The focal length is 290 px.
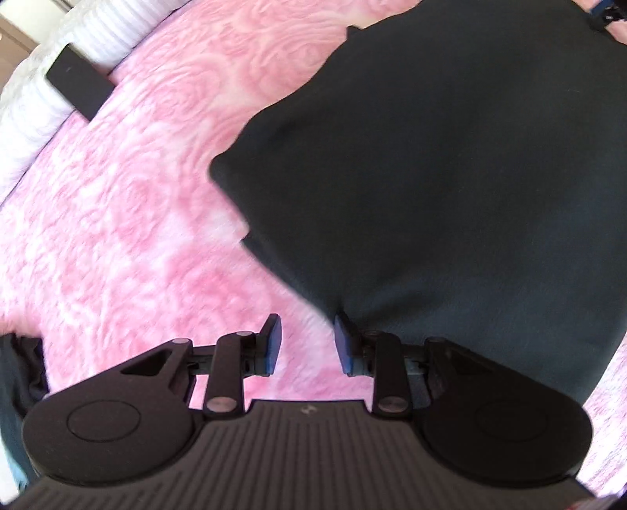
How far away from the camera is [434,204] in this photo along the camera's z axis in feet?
0.52

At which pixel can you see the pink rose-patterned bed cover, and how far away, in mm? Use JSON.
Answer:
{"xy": [129, 219], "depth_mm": 236}

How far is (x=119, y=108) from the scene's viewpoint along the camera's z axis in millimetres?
284

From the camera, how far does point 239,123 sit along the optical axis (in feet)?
0.74

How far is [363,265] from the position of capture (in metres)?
0.16

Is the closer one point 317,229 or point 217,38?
point 317,229

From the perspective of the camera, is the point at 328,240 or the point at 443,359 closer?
the point at 443,359

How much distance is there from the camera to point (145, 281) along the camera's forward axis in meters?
0.22

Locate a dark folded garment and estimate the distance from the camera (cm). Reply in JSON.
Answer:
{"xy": [423, 188], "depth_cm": 15.9}

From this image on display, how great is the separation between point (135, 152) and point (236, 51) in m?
0.15

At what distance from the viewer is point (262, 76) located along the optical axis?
0.23 meters

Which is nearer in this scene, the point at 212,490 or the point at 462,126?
the point at 212,490

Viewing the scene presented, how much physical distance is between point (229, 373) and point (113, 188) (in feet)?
0.93

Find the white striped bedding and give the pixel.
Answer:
(23, 117)

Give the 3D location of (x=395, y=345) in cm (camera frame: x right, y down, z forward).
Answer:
(2.8, 2.9, 9.6)

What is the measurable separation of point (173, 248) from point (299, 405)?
0.19 m

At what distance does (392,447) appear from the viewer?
1.88 inches

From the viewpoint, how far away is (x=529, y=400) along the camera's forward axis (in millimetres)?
52

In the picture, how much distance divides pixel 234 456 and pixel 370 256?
0.13 m

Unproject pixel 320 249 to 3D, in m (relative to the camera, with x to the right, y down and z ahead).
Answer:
(0.004, -0.007, 0.168)
